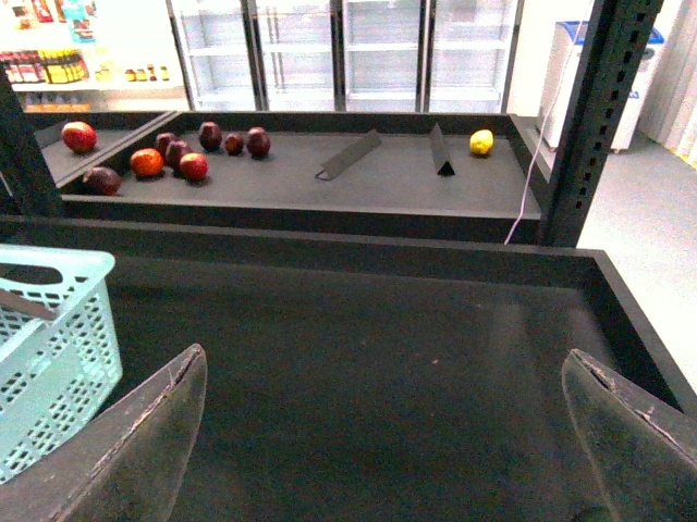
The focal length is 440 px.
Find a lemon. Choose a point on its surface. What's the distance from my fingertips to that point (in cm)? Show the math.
Where the fingertips would meet: at (382, 363), depth ~ 10.0 cm
Lemon: at (481, 143), depth ~ 129.4 cm
Forward = object depth - fingertip depth = 129.4 - 10.0 = 119.4 cm
Right of the fingertips ~ 39.0 cm
Down from the fingertips ~ -39.2 cm
Total distance = sqrt(forward**2 + right**2 + down**2) = sqrt(119.4**2 + 39.0**2 + (-39.2)**2) = 131.6 cm
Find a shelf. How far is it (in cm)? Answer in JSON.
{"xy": [328, 185], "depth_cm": 116.0}
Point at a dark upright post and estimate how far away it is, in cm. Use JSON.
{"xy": [598, 109], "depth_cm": 62.9}
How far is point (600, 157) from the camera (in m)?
0.67
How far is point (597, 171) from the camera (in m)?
0.68
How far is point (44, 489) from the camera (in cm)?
6.2
